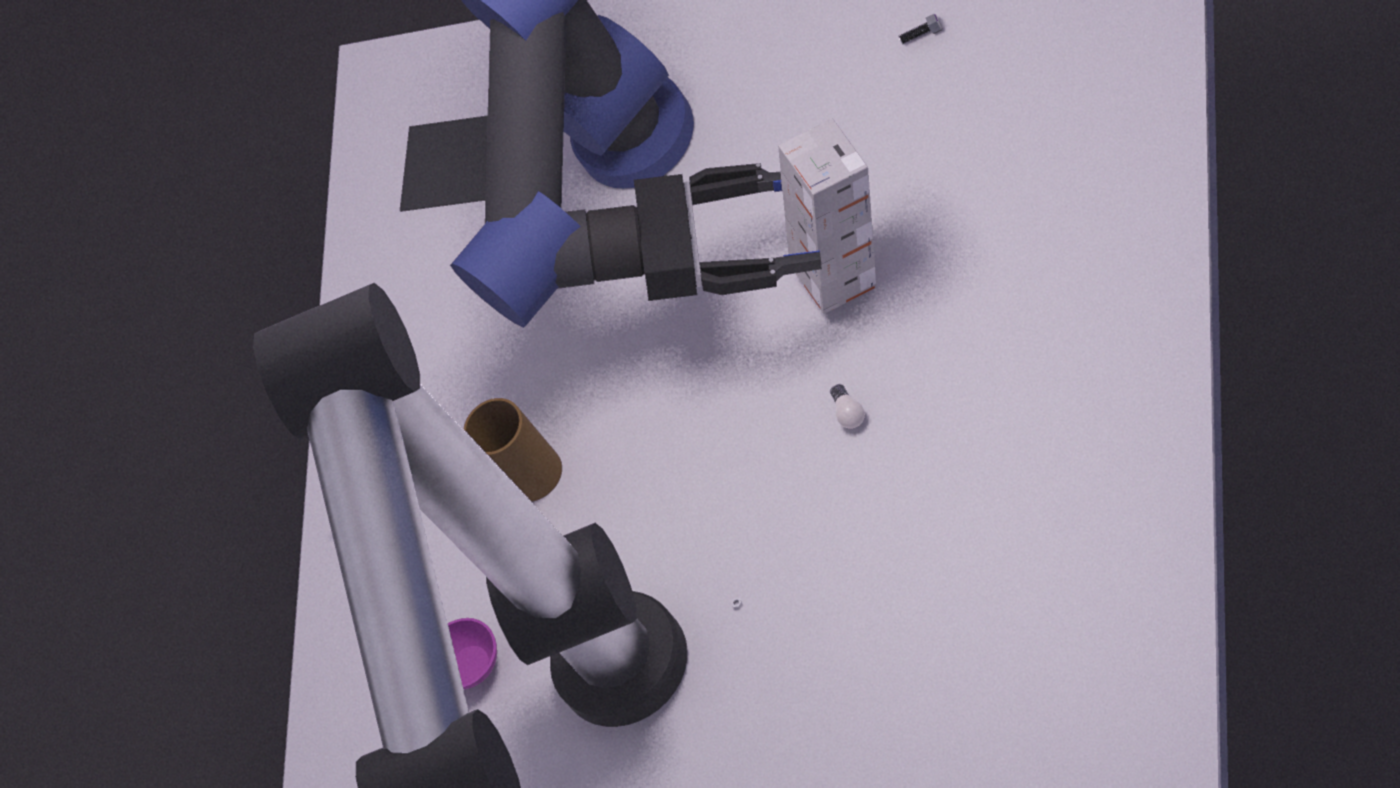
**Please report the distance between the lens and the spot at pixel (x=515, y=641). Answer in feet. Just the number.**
16.8

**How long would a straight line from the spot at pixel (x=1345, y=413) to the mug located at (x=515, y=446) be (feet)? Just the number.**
3.5

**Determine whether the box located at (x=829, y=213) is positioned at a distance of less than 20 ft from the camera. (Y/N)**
Y

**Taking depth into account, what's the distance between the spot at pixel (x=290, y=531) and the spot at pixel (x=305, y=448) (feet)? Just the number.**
0.4

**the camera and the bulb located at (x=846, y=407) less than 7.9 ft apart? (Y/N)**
N

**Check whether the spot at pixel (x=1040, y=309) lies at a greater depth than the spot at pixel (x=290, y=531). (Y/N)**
N

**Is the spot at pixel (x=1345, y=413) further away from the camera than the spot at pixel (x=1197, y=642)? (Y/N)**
Y

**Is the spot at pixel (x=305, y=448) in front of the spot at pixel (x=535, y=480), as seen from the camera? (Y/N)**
N

